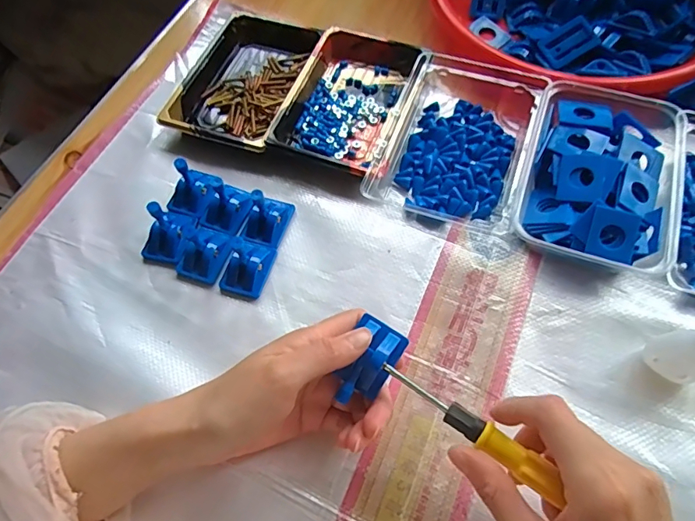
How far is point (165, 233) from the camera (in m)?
0.366
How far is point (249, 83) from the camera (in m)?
0.467
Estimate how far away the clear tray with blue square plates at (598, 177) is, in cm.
39.0
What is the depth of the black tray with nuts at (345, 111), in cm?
45.4
